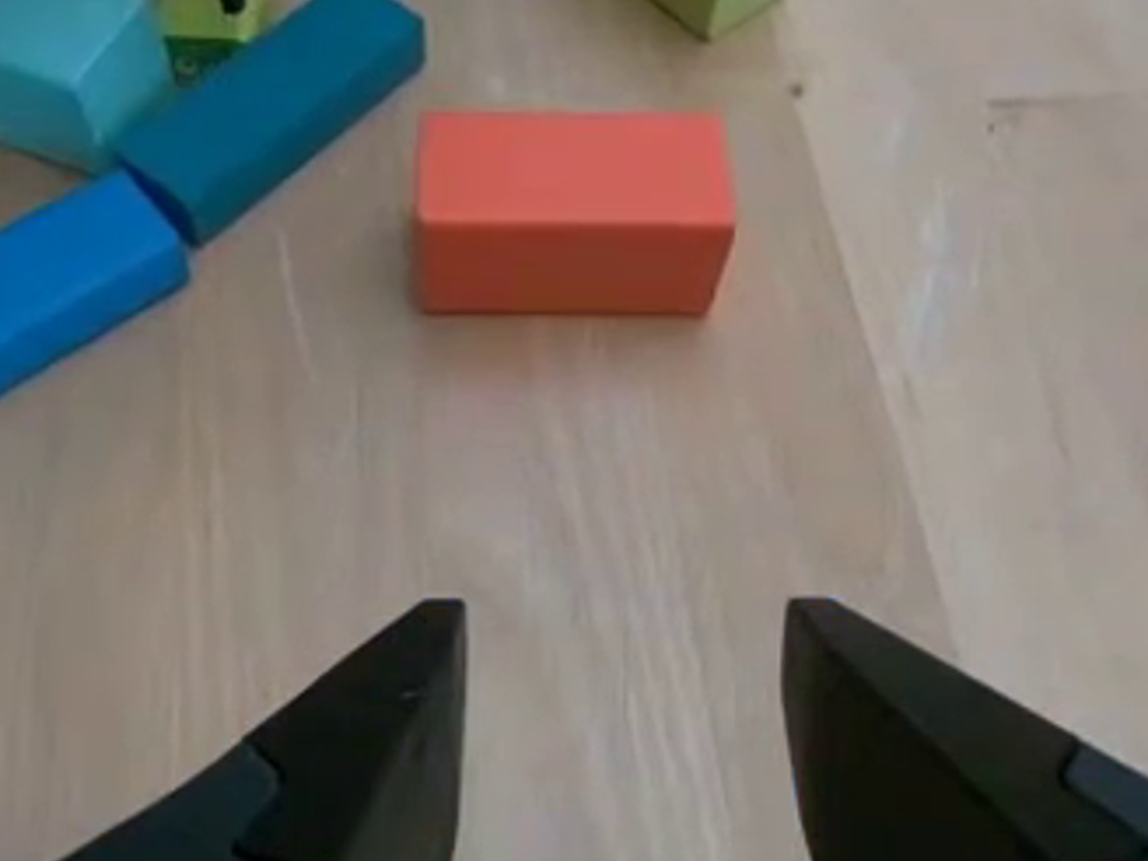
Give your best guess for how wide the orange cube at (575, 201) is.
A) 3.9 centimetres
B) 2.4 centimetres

A

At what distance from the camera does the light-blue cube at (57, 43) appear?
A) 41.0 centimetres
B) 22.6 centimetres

B

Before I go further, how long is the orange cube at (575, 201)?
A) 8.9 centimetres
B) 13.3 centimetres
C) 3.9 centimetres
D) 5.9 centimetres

D

